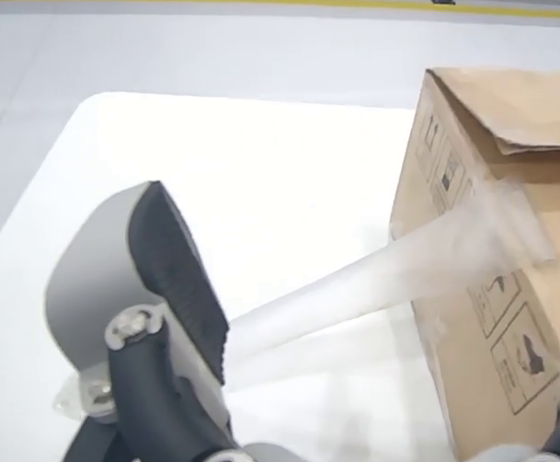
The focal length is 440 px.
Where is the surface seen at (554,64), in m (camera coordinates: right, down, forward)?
(1.273, -0.784, 1.803)

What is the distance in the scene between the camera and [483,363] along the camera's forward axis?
0.722ft

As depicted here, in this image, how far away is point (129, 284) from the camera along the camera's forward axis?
0.09 m

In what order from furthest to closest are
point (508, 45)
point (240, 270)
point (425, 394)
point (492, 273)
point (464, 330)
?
point (508, 45), point (240, 270), point (425, 394), point (464, 330), point (492, 273)

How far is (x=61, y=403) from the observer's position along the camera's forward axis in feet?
1.03

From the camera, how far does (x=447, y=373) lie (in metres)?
0.27

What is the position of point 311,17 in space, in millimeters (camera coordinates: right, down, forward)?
(133, -1001, 2004)

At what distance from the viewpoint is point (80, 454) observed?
0.09 meters

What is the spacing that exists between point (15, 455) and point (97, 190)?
0.22 meters

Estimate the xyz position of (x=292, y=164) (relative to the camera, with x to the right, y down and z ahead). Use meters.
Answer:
(0.013, -0.068, 0.453)

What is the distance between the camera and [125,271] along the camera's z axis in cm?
9.0

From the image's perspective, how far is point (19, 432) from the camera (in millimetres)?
303

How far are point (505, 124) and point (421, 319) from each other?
16.9cm

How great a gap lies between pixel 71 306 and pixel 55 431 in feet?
0.84

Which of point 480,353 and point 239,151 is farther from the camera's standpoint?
point 239,151

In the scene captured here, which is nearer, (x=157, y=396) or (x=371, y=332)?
(x=157, y=396)

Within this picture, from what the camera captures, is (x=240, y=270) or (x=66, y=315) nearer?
(x=66, y=315)

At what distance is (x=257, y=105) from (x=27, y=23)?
1.81 metres

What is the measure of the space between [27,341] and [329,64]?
163.0cm

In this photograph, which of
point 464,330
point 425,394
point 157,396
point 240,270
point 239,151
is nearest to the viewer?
point 157,396

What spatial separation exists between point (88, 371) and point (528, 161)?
22.0cm

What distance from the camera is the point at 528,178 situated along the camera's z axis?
0.21 meters

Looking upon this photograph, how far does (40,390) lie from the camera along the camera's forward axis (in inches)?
12.57
